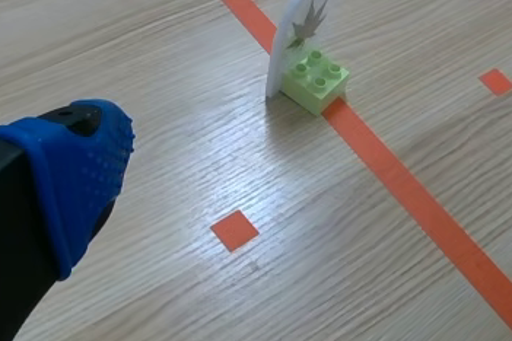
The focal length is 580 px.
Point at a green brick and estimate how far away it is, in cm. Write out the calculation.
Location: (315, 82)
Edges: (291, 65), (337, 96)
Size in pixels = √((337 - 291)² + (96 - 65)²) = 55 px
True size ≈ 3.6 cm
Distance = focal length × true size / size in pixels = 580 × 3.6 / 55 = 38.0 cm
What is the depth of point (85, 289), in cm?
29.9
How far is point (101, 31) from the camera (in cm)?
40.9
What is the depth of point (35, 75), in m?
0.383
